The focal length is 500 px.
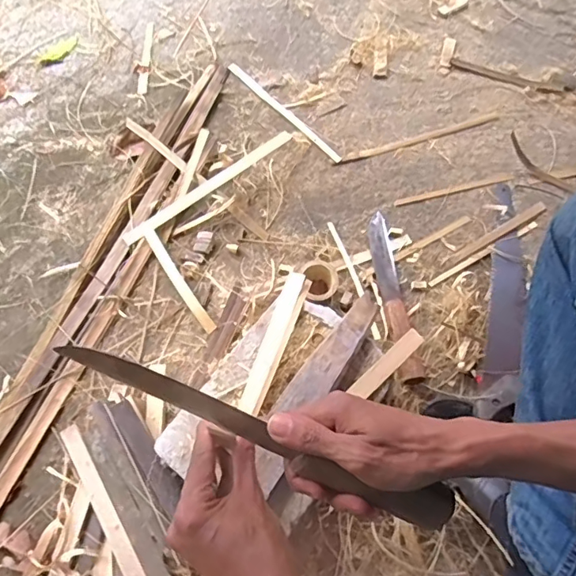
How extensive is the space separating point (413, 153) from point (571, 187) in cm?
28.1

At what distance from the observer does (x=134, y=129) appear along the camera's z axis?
35.26 inches

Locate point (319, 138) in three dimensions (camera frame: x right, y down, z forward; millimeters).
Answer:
(59, -283, 939)

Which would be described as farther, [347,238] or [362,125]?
[362,125]

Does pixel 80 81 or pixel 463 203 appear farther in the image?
pixel 80 81

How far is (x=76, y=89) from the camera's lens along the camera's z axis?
1022 millimetres

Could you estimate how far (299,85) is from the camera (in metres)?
1.010

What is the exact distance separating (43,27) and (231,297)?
82.3 cm

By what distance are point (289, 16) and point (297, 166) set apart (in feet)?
1.344

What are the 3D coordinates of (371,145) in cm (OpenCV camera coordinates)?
(15.8, -27.0, 94.5)

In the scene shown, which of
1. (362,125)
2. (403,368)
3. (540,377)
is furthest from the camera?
(362,125)

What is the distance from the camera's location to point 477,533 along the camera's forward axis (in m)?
0.628

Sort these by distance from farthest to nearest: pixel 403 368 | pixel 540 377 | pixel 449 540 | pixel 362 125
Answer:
pixel 362 125
pixel 403 368
pixel 449 540
pixel 540 377

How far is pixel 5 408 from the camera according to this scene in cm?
71.3

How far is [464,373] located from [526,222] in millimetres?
300

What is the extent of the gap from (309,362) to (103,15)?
3.173 feet

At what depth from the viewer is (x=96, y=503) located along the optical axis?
0.641 meters

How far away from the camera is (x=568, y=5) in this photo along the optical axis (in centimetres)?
108.4

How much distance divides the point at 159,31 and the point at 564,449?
43.91 inches

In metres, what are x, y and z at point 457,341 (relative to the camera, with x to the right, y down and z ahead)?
(0.248, 0.078, 0.728)

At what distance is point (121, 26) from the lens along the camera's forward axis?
110.4cm

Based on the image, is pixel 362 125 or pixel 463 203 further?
pixel 362 125

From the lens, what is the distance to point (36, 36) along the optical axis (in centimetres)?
109.5
